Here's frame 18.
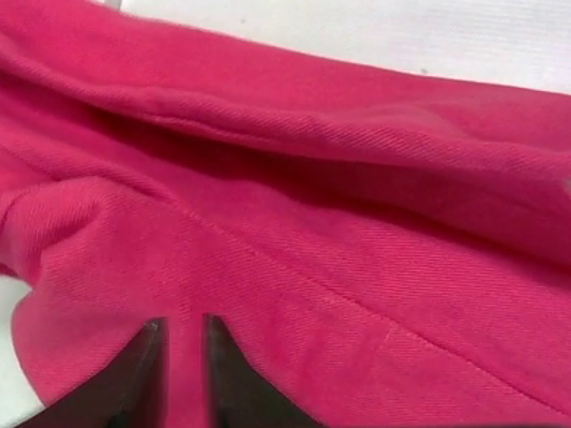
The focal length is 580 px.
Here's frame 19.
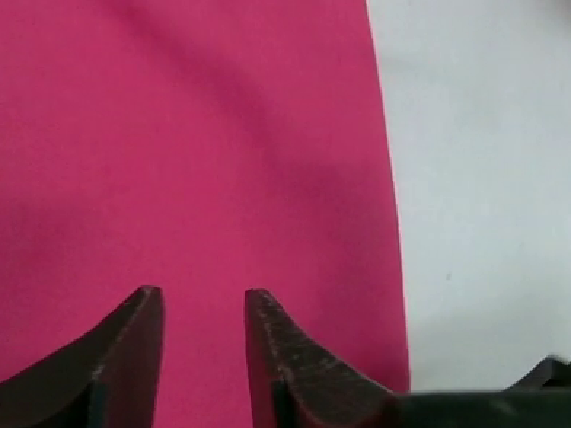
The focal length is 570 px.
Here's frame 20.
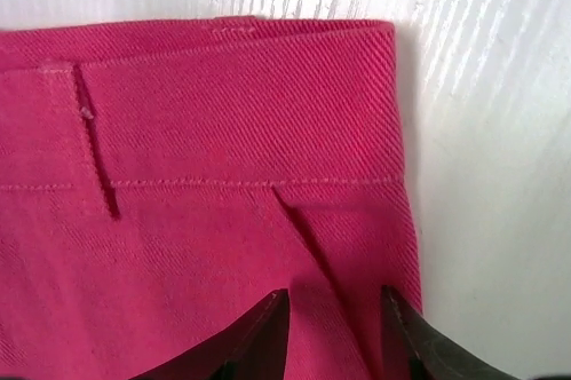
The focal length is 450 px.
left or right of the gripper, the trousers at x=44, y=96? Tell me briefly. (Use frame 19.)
left
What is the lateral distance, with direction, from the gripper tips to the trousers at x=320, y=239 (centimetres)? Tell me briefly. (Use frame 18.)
Around 5.4cm right.
